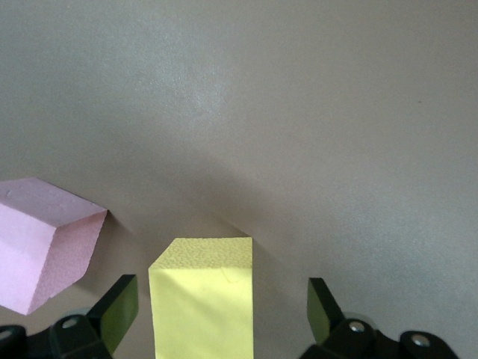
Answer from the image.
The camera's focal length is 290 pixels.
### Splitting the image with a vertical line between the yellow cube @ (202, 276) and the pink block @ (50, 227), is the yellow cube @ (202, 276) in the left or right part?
right

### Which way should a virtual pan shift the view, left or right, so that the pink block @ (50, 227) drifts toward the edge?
right

